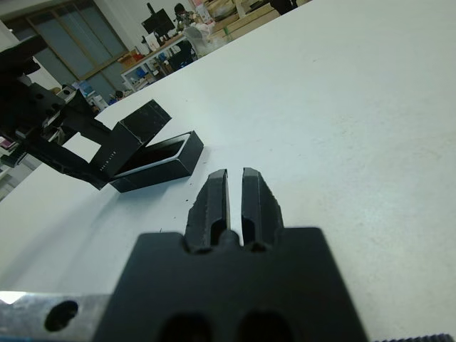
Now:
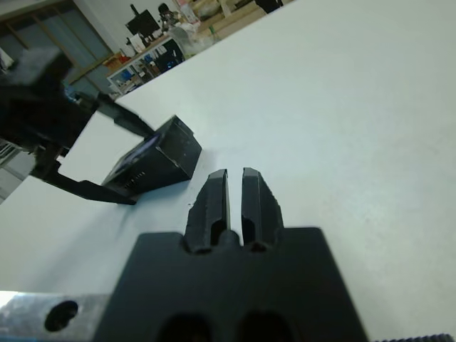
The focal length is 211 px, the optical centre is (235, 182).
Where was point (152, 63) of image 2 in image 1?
[165, 61]
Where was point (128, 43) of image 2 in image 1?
[143, 42]
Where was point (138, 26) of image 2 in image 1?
[154, 24]
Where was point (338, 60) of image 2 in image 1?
[345, 63]
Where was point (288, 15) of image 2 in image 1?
[299, 17]
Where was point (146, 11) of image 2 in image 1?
[162, 10]
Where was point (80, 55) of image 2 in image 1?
[96, 52]
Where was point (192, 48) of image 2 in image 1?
[205, 48]
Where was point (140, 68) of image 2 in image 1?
[153, 66]
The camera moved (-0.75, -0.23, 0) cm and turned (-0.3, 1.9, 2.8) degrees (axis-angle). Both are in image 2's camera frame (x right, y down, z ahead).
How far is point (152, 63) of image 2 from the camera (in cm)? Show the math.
Match in image 1: (165, 61)
Lens distortion: small
Corrected for the turn = (165, 61) rotated by (0.3, -1.9, -2.8) degrees = (151, 62)
Shift in x = 151 − 152 = -1 px, too small to triangulate
Estimated depth ≈ 298.9 cm
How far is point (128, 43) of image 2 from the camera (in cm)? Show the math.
Match in image 1: (143, 42)
Lens distortion: small
Corrected for the turn = (143, 42) rotated by (0.3, -1.9, -2.8) degrees = (127, 43)
Shift in x = 127 − 128 = -1 px, too small to triangulate
Estimated depth ≈ 246.5 cm
